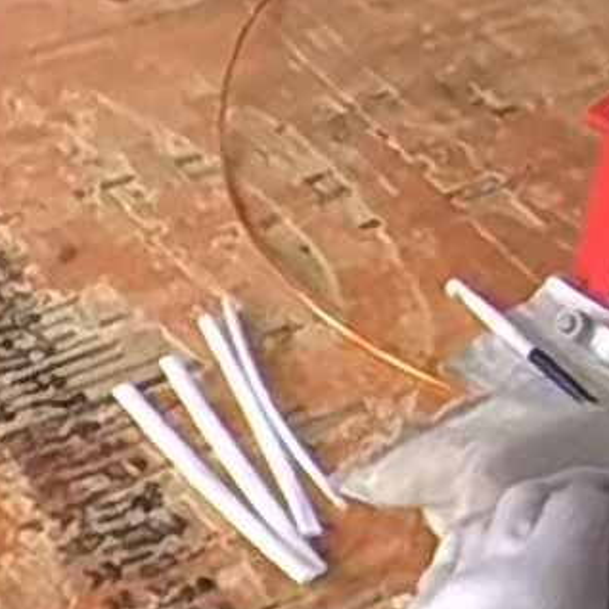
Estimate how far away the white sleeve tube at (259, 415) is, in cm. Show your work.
Endpoints: (206, 313), (317, 538)
Actual span: about 13.1 cm
Span in pixels = sqrt((317 - 206)^2 + (538 - 313)^2) = 251 px
Focal length: about 1360 px
Distance from the camera = focal length * actual span / span in pixels = 1360 * 13.1 / 251 = 71.0 cm
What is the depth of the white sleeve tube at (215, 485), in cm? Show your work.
Endpoints: (113, 389), (313, 580)
Actual span: about 13.9 cm
Span in pixels = sqrt((313 - 113)^2 + (580 - 389)^2) = 277 px
Distance from the camera = focal length * actual span / span in pixels = 1360 * 13.9 / 277 = 68.2 cm
